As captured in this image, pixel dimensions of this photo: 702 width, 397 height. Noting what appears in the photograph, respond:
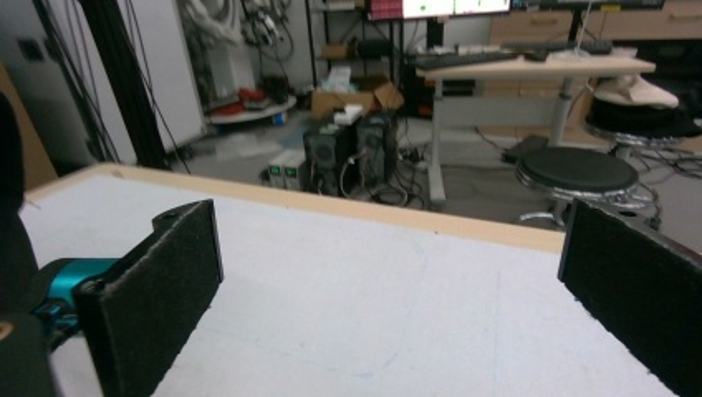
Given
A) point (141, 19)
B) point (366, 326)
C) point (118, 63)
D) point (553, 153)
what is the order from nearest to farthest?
1. point (366, 326)
2. point (553, 153)
3. point (118, 63)
4. point (141, 19)

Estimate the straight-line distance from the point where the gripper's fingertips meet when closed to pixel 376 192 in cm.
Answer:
178.5

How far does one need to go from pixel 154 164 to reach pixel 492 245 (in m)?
1.433

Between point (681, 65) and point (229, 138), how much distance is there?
296.8 centimetres

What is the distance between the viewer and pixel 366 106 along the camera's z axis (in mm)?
2617

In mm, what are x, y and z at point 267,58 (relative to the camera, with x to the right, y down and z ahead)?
(-809, -1339, 3458)

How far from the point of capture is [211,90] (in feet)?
9.926

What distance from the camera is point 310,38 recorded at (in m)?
3.024

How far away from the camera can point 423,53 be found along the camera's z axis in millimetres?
1592

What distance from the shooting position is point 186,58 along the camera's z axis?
2493mm

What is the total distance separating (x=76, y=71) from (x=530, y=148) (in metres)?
2.376

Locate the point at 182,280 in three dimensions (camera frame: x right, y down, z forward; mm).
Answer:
(-35, 17, 74)

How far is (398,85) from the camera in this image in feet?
9.535

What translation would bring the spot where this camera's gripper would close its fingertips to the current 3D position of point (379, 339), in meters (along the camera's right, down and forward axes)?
(0.015, 0.111, 0.184)

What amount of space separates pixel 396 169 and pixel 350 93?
0.831 metres

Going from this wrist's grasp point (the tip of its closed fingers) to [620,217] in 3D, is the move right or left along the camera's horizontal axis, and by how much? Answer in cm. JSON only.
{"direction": "right", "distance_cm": 4.8}

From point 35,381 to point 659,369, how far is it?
0.103 meters

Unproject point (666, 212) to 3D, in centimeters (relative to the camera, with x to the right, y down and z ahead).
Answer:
(142.2, 6.8, 161.2)

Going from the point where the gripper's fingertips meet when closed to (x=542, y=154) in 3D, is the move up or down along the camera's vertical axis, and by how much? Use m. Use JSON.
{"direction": "up", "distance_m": 0.146}

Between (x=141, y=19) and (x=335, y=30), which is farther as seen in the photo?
(x=335, y=30)

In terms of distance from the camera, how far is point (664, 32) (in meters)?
1.968

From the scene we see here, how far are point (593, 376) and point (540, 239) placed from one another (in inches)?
7.56

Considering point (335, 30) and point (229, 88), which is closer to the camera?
point (229, 88)

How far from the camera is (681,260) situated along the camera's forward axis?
0.065 m

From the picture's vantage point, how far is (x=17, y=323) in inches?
2.13

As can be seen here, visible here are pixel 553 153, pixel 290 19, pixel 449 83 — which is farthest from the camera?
pixel 290 19
